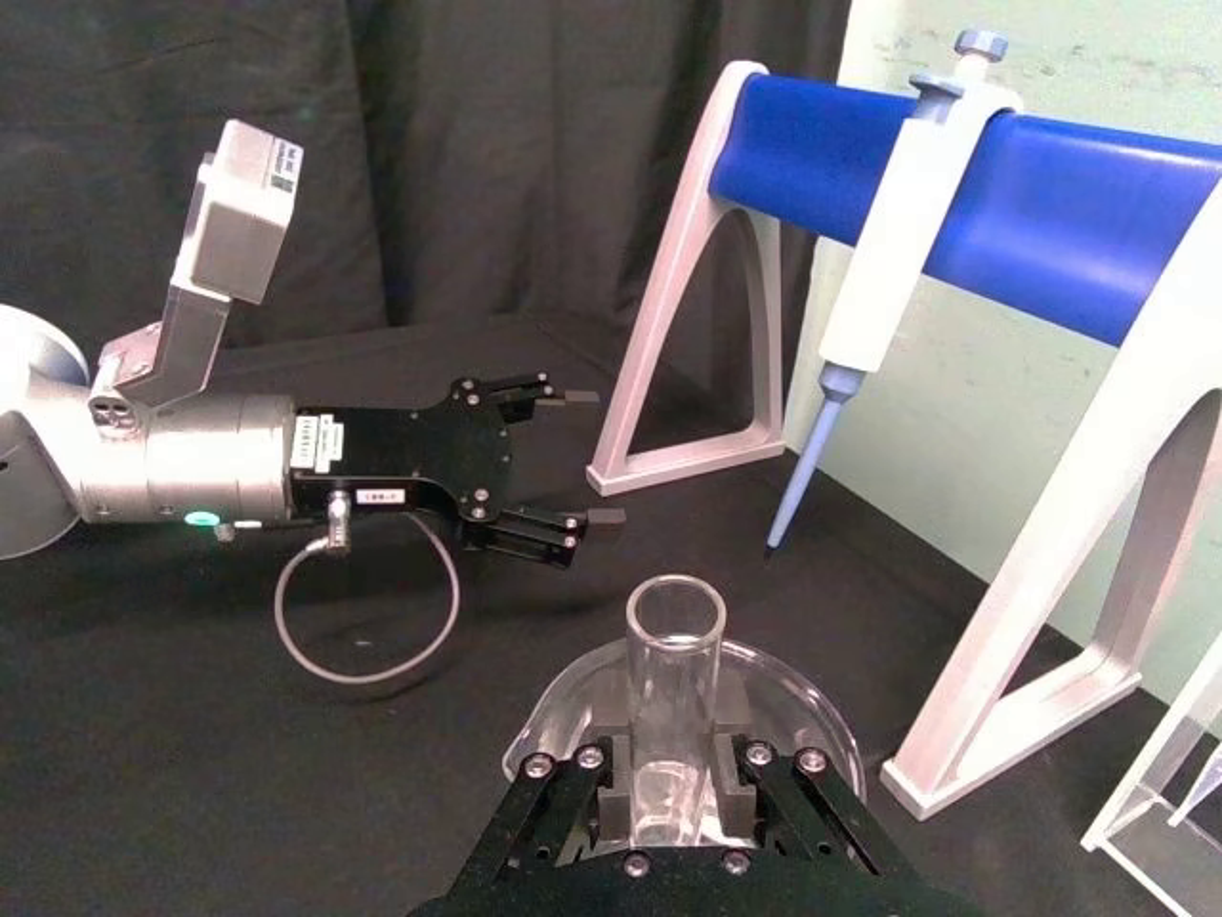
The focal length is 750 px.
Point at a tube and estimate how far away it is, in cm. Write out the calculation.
Position in the image: (676, 612)
Opposite edges: (629, 710), (715, 710)
Span in the image = 715 − 629 = 86 px
True span ≈ 1.6 cm
Distance = focal length × true span ÷ span in the image = 750 × 1.6 ÷ 86 = 14.0 cm
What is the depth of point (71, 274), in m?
0.607
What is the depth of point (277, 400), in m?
0.329
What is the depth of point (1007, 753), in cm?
34.2
